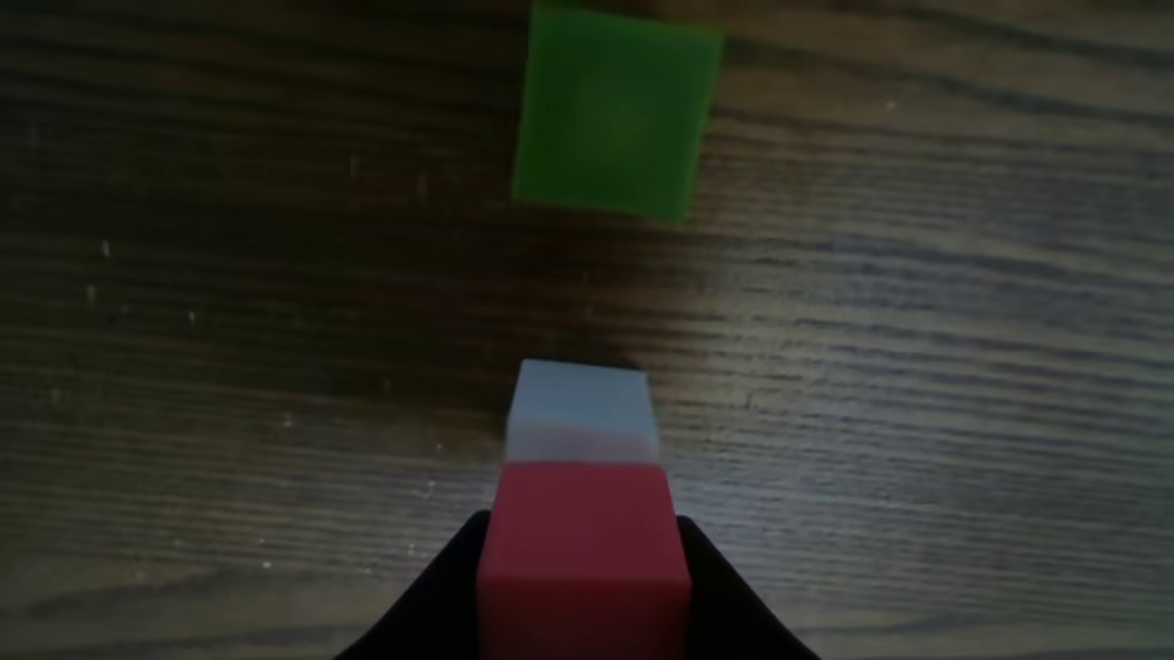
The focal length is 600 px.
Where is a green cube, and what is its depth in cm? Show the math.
Position in the image: (615, 110)
Endpoints: (522, 99), (702, 124)
Size in the image = √((702 - 522)² + (124 - 99)²) = 182 px
Physical size ≈ 2.5 cm
Depth = focal length × physical size / size in the image = 600 × 2.5 / 182 = 8.2 cm
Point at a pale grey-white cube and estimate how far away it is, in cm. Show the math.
Position in the image: (586, 407)
Endpoints: (511, 410), (652, 412)
Size in the image = √((652 - 511)² + (412 - 410)²) = 141 px
Physical size ≈ 2.5 cm
Depth = focal length × physical size / size in the image = 600 × 2.5 / 141 = 10.6 cm
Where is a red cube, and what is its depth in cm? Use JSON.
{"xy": [586, 543], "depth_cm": 7.9}
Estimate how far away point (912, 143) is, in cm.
10.8
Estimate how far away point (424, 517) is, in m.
0.138
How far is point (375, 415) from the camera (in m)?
0.129
